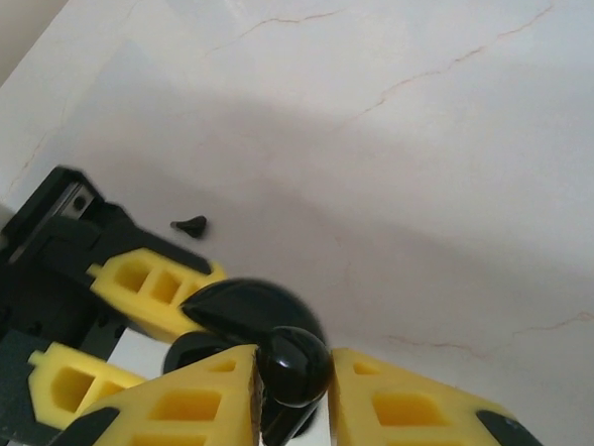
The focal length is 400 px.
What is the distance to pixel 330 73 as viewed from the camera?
29.0 cm

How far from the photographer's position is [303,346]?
3.24 inches

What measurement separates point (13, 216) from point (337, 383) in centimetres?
13.0

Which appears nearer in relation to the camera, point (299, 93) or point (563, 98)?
point (563, 98)

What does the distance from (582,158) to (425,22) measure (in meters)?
0.142

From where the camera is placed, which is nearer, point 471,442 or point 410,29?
point 471,442

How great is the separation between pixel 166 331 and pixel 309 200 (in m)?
0.141

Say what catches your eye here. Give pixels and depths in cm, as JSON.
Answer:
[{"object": "black earbud", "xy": [294, 364], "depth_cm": 8.0}]

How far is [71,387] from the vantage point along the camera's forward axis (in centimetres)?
11.4

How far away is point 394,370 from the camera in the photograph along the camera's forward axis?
0.078 metres

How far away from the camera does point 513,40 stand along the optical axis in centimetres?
23.9

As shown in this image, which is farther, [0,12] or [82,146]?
[0,12]

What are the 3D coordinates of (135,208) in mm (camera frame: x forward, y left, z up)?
(316, 130, 12)

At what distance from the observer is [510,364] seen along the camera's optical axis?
6.77 inches

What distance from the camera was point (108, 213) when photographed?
166 mm

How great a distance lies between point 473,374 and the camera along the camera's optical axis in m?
0.176

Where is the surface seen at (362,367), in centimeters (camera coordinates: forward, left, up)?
(8.0, -1.3, -2.9)

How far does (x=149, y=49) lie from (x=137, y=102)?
0.243 feet
